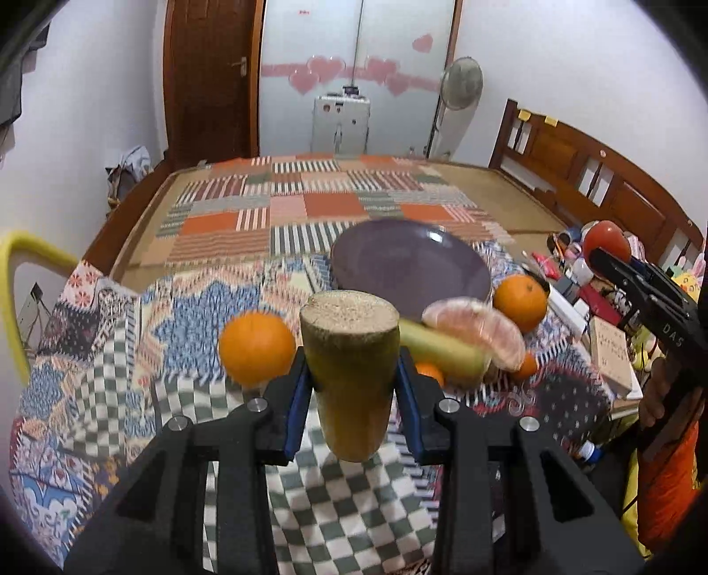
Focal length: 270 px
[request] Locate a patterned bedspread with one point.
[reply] (199, 305)
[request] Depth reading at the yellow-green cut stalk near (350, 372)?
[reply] From the viewpoint of this photo, the yellow-green cut stalk near (350, 372) is 8.7 centimeters away.
